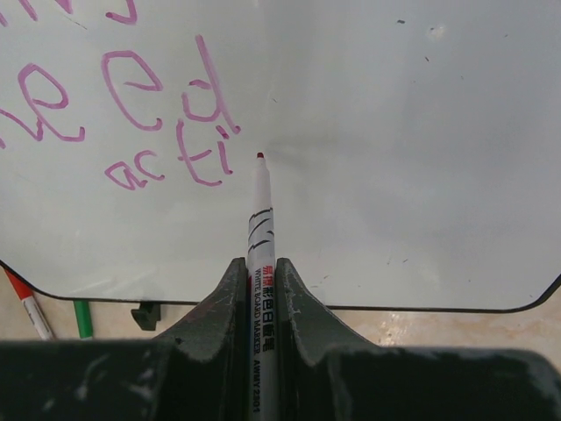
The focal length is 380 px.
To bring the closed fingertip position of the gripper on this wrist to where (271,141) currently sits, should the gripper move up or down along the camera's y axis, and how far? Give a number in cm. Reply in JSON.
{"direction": "up", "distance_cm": 5.4}

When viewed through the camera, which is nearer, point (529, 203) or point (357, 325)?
point (529, 203)

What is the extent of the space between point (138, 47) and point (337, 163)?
3.95 inches

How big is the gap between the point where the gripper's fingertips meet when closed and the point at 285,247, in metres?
0.099

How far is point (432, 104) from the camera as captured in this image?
155mm

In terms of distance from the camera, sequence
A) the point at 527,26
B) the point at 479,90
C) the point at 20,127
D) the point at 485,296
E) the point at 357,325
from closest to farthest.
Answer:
the point at 527,26, the point at 479,90, the point at 20,127, the point at 485,296, the point at 357,325

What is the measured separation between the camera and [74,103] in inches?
6.65

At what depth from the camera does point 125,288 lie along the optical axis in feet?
1.034

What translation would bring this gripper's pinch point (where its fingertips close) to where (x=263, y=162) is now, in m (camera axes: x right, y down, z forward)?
(-0.002, -0.043, 0.023)

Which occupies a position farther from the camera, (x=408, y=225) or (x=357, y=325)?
(x=357, y=325)

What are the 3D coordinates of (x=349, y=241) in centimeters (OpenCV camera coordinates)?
(4.3, 1.9, 23.7)

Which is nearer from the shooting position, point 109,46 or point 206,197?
point 109,46

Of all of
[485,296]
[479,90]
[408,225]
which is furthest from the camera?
[485,296]

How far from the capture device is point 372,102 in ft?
0.513

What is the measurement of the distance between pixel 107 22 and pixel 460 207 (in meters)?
0.185

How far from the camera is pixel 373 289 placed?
28.3 cm

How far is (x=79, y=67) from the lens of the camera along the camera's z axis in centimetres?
15.4

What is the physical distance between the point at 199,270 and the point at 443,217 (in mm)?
171

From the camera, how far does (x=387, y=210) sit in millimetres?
210

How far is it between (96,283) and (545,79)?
12.73 inches

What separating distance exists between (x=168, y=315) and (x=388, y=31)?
11.86 inches

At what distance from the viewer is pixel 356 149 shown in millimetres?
177

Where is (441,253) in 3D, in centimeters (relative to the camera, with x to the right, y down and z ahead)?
(10.1, 2.7, 23.8)

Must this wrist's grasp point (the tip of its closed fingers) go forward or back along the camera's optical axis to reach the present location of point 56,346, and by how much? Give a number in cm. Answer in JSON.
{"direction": "back", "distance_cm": 11.5}

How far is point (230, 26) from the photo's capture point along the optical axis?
13.6 centimetres

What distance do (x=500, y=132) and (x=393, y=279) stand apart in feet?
0.441

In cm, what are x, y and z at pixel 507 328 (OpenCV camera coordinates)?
(18.8, 9.8, 31.3)
